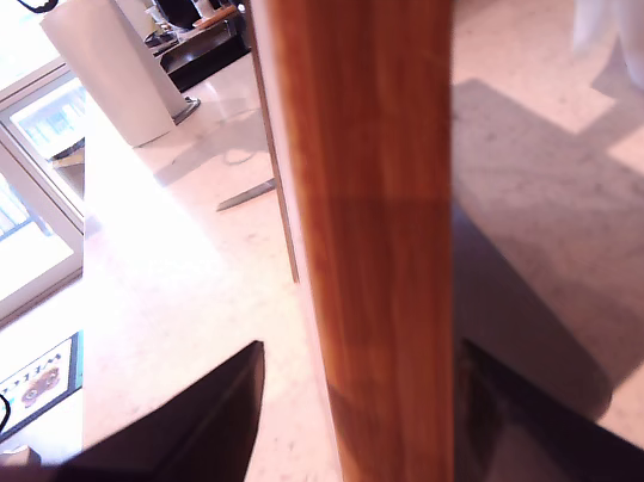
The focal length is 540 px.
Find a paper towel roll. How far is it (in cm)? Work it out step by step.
Position in the image: (87, 29)
Opposite edges: (86, 88), (145, 45)
Apparent size = √((145 - 86)² + (88 - 45)²) = 73 px
Physical size ≈ 10.9 cm
Distance from the camera = focal length × physical size / apparent size = 540 × 10.9 / 73 = 80.6 cm
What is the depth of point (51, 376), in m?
1.95
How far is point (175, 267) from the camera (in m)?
0.48
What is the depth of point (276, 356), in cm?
32.8
